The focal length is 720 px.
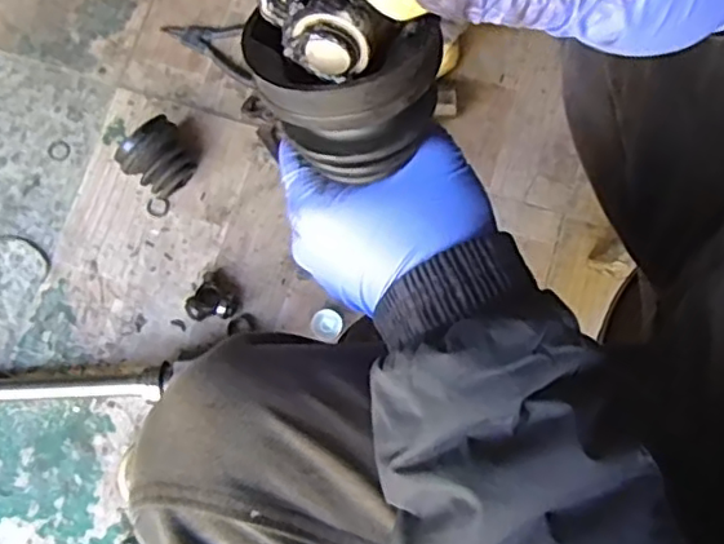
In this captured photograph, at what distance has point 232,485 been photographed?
32.5 centimetres

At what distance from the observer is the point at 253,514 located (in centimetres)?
32.0

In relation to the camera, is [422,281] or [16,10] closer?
[422,281]

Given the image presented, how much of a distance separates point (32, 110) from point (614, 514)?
939 millimetres

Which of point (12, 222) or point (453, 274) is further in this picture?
point (12, 222)

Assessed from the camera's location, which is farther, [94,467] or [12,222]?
[12,222]

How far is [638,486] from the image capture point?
11.12 inches

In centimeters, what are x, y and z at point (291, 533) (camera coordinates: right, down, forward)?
(-3.2, 11.8, 32.2)

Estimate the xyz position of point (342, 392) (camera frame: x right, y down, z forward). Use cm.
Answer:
(-1.0, 5.9, 35.3)

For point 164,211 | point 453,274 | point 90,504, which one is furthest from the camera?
point 164,211

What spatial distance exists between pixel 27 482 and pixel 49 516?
0.160 ft

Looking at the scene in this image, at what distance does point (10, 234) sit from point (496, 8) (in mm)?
874

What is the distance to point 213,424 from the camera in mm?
336

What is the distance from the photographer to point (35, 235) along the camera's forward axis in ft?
3.09

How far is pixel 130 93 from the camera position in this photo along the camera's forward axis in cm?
97.4

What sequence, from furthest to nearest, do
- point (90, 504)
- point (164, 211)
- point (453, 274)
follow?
point (164, 211)
point (90, 504)
point (453, 274)

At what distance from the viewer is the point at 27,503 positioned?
0.84 metres

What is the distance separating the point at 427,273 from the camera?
0.32 metres

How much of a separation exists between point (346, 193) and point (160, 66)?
2.418ft

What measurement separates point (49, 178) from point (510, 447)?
2.775 ft

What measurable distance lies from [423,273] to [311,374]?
8.1 centimetres

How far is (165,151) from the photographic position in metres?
0.90

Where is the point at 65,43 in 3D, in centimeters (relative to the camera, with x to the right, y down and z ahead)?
(-41.0, -31.5, 100.3)
